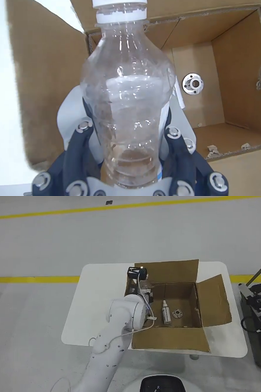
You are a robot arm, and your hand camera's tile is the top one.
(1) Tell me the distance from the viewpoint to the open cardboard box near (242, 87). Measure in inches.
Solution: I'd estimate 11.7 in.
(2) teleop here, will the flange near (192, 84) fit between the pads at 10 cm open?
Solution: Yep
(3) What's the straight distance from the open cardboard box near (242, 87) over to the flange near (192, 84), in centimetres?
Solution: Around 11.0 cm.
